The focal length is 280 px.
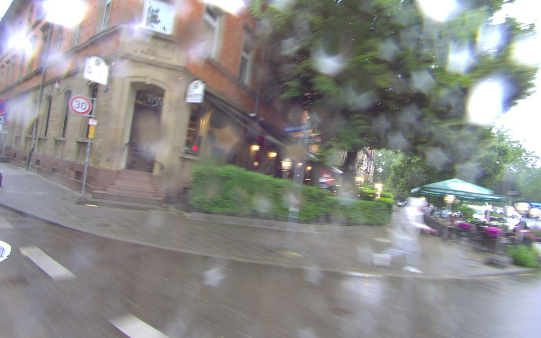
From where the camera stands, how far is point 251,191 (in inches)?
341

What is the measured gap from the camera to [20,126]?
18.3m

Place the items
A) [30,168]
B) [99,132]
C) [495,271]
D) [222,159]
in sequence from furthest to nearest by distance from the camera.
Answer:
[30,168], [222,159], [99,132], [495,271]

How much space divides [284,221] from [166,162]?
14.5ft

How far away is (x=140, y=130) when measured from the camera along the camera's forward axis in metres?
9.93

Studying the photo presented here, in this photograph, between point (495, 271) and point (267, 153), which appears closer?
point (495, 271)

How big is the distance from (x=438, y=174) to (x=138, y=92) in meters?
35.1

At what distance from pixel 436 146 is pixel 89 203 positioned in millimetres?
12069

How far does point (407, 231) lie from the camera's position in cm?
672

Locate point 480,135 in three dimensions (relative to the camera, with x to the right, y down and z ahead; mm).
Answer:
(8596, -1611, 11447)

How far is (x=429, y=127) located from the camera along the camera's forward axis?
10005mm

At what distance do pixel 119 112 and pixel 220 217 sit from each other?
4725 millimetres

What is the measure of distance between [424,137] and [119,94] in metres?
11.3

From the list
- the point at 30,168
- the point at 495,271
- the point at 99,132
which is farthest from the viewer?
the point at 30,168

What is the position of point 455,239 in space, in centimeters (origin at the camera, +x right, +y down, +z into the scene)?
(982, 325, 1489)

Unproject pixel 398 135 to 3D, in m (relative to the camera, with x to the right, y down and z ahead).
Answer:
(5.05, -1.56, 11.06)

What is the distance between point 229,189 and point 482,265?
27.3 feet

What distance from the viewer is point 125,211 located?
8.30 meters

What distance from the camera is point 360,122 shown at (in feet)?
32.4

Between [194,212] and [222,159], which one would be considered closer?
[194,212]

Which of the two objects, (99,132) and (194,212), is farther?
(99,132)

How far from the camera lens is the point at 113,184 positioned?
356 inches

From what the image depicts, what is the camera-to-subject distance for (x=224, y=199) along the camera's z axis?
8.56 m
